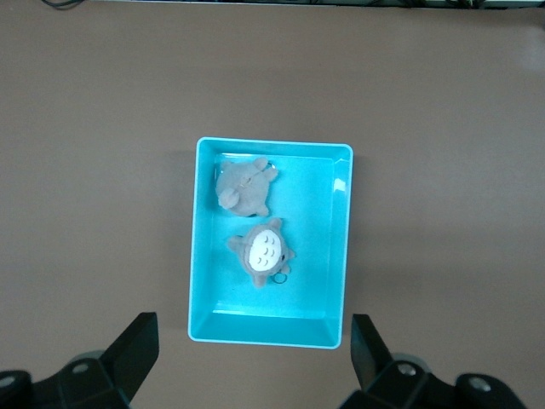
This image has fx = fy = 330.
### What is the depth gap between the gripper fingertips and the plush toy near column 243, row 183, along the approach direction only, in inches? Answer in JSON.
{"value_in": 15.2}

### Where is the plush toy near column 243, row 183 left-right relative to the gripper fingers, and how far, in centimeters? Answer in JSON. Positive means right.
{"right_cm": -4.3}

